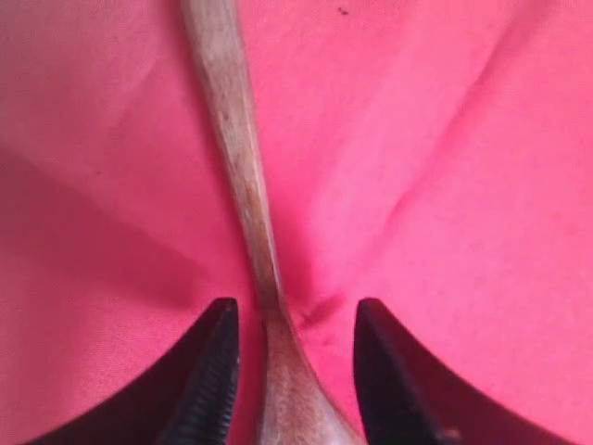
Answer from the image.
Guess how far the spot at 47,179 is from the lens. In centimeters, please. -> Roughly 12.9 cm
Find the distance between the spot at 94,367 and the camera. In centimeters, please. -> Roughly 13.7 cm
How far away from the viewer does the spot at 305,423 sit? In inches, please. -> Roughly 5.3 in
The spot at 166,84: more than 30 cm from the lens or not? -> No
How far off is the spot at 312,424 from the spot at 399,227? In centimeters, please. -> Roughly 6.3 cm
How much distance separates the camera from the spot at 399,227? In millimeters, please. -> Roughly 136 mm
